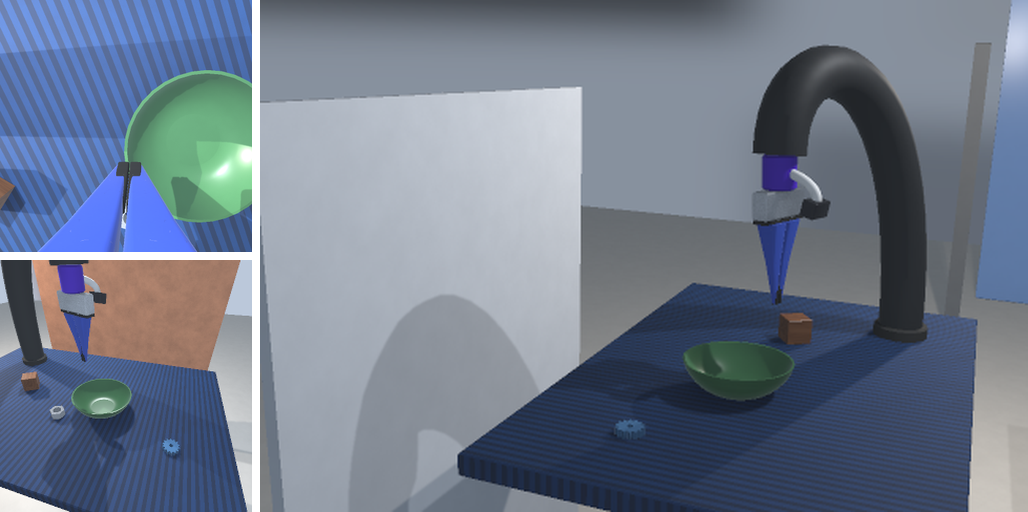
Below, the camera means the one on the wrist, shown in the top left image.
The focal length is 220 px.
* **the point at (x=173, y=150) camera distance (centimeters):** 25.3
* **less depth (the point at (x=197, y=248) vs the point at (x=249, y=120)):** point at (x=249, y=120)
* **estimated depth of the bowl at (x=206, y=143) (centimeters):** 24.8
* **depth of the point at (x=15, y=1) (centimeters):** 23.8
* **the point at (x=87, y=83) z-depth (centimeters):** 24.9
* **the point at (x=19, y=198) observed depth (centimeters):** 28.3
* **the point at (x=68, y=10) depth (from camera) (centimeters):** 23.6
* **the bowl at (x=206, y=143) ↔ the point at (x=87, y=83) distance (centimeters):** 15.6
